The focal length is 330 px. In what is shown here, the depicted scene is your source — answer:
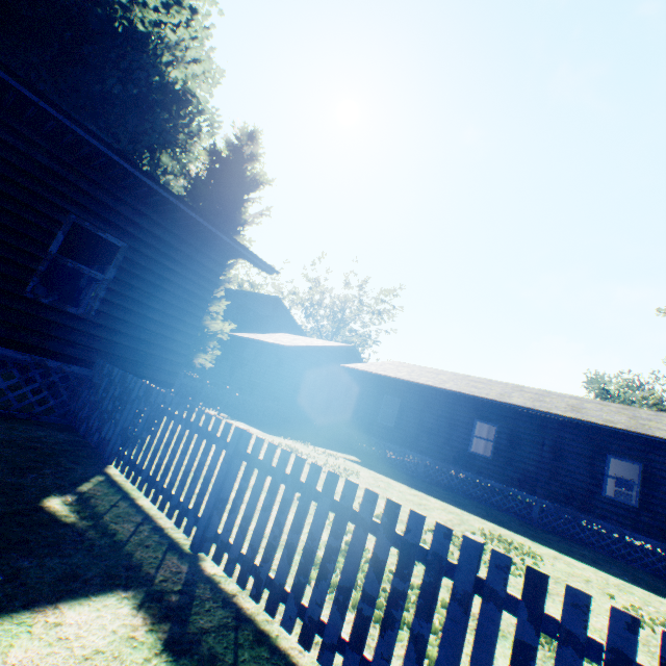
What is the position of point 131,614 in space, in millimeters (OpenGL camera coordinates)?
(-1433, -2003, -2369)

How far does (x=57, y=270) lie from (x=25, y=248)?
10.3 m

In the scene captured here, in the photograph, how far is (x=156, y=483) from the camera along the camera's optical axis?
4168 millimetres

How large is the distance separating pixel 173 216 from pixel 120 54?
1620 centimetres

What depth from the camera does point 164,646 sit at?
2.20 metres

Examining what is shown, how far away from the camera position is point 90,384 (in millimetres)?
6184

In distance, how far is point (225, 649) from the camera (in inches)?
92.0

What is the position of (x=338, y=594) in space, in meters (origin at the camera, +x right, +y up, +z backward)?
(0.04, -1.97, -2.50)

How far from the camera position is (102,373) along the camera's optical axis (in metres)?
6.11

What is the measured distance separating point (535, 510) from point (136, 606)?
15.8 metres

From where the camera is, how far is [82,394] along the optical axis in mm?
6238

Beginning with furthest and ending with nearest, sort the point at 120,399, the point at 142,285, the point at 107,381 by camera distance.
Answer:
the point at 142,285
the point at 107,381
the point at 120,399

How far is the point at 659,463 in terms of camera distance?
1230cm

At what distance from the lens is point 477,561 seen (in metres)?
2.12

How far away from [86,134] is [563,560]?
45.6ft

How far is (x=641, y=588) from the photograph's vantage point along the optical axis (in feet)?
28.6

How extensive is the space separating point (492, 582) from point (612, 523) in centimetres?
1506

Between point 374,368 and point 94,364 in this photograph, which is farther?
point 374,368

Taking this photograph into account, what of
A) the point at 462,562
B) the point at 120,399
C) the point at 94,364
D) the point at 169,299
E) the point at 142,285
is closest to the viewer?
the point at 462,562

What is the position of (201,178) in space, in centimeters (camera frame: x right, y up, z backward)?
(-697, 819, -1764)

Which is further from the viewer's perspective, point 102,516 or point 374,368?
point 374,368

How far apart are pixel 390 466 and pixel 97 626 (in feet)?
55.2
